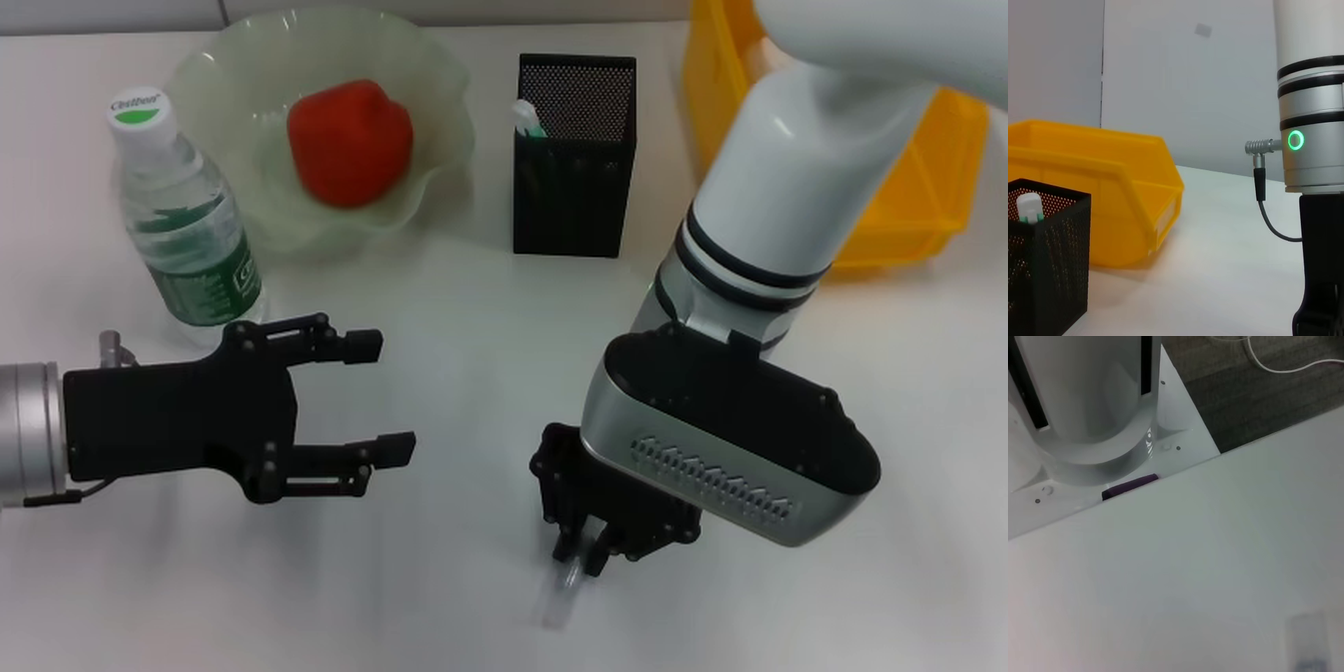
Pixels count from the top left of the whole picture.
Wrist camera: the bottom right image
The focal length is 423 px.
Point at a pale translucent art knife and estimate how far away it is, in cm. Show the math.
Position in the image: (1308, 641)
Edge pixels: (1286, 645), (1327, 641)
Apparent span = √((1327 - 1286)² + (645 - 641)²) = 41 px
Real span ≈ 1.9 cm
Distance from the camera = focal length · real span / apparent span = 423 · 1.9 / 41 = 19.6 cm
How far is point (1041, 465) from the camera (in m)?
0.723
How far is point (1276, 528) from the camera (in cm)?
21.1
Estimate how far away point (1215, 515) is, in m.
0.209
